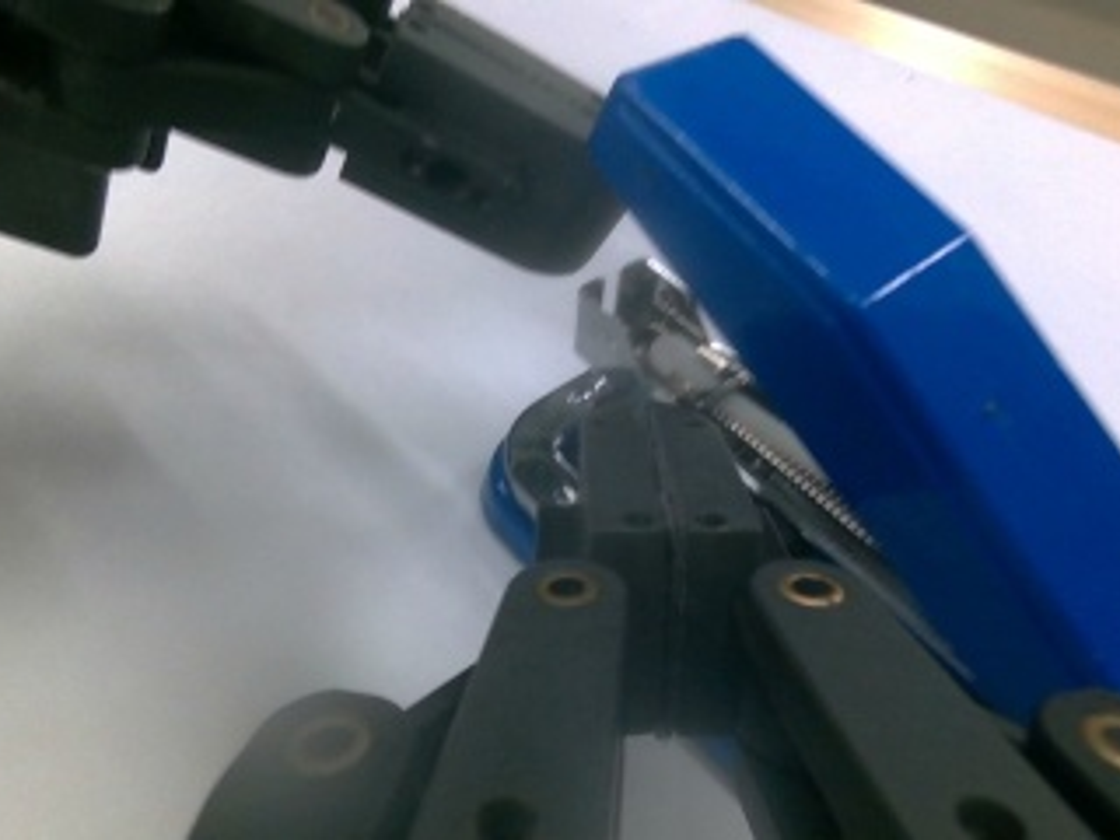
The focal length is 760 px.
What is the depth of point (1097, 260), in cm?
19.7
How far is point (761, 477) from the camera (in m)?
0.106
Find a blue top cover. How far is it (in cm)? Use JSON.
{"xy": [855, 295], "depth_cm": 7.9}
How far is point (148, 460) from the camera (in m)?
0.152
